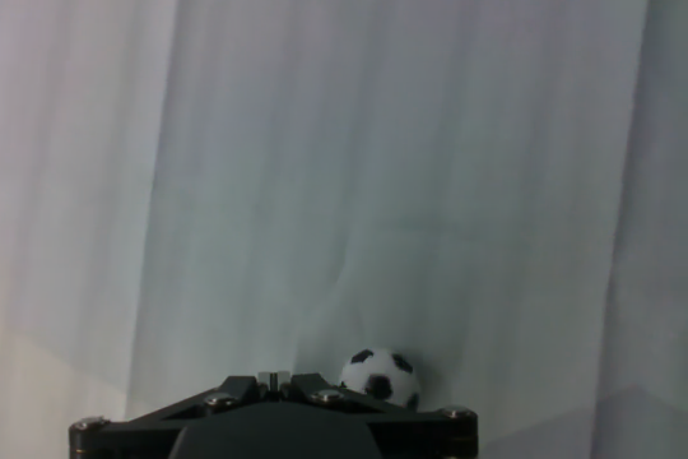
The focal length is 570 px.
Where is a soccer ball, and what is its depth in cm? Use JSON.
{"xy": [377, 375], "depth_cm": 25.4}
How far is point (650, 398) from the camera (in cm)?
25.6
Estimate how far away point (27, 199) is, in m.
0.29
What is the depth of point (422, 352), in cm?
26.8
